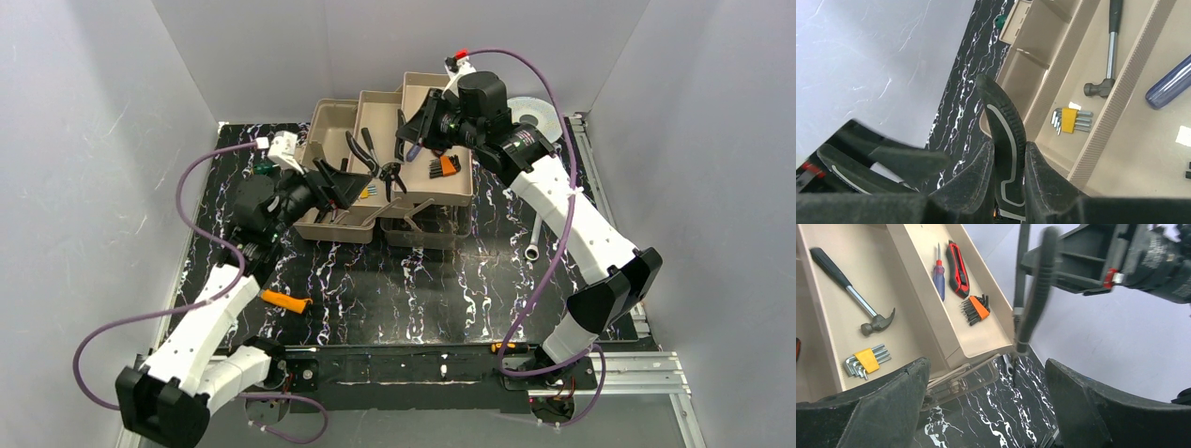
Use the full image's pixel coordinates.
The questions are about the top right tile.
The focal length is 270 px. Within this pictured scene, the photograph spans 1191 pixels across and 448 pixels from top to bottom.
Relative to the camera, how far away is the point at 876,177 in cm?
19.1

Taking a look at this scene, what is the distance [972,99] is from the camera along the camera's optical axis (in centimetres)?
70.5

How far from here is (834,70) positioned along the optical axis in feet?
2.071

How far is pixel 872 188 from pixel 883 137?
0.123 metres

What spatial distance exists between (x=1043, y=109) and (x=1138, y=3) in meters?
0.185

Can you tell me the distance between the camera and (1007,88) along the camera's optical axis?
0.509 m

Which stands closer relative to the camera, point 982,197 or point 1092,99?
point 982,197

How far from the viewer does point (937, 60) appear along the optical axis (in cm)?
78.7

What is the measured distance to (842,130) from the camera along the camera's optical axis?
292 mm

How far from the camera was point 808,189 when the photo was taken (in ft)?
0.868

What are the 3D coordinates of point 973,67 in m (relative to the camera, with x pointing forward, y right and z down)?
(0.726, -0.052, -0.117)

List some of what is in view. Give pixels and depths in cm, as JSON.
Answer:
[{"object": "hammer", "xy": [1112, 33], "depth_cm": 34.3}]

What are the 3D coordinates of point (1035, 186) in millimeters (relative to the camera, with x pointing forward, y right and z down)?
(85, 13, 23)

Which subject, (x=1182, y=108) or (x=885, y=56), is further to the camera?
(x=885, y=56)

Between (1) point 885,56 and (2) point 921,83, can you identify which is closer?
(1) point 885,56

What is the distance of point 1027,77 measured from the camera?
0.513 metres

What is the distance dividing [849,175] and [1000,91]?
0.125 m

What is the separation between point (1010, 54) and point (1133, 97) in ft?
0.894
